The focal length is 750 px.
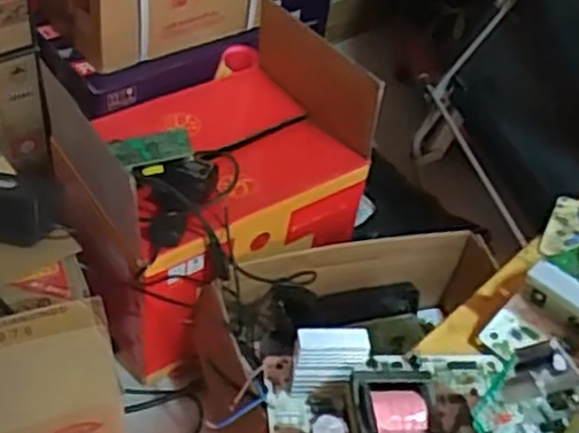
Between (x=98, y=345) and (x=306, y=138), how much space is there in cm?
50.8

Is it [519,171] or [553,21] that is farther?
[519,171]

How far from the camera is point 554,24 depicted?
1201 millimetres

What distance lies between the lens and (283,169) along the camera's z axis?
109.0cm

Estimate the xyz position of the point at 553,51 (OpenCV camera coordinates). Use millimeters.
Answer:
(413, -264, 1233)

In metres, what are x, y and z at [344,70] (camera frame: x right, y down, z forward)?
(0.077, -0.210, 1.084)

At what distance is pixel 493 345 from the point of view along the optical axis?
56.0 centimetres

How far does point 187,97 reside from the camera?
1.159 meters

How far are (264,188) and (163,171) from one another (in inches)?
6.12

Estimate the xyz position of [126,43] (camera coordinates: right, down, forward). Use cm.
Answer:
(-24.1, -25.7, 108.0)

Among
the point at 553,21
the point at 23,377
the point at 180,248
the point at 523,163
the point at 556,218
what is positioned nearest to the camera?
the point at 556,218

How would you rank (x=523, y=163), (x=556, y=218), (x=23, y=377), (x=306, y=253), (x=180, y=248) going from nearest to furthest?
1. (x=556, y=218)
2. (x=23, y=377)
3. (x=180, y=248)
4. (x=306, y=253)
5. (x=523, y=163)

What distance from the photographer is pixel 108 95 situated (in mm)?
1090

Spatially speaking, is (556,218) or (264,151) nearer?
(556,218)

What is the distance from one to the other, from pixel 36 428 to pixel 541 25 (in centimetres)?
94.2

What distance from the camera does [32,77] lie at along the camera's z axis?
1.180 meters

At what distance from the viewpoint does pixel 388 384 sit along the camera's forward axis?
0.483 metres

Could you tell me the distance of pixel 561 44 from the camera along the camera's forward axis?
1.220 m

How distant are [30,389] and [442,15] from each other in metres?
1.076

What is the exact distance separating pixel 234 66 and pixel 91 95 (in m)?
0.256

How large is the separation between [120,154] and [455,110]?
2.169 feet

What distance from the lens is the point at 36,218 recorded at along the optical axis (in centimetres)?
86.6

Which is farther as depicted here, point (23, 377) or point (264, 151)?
point (264, 151)
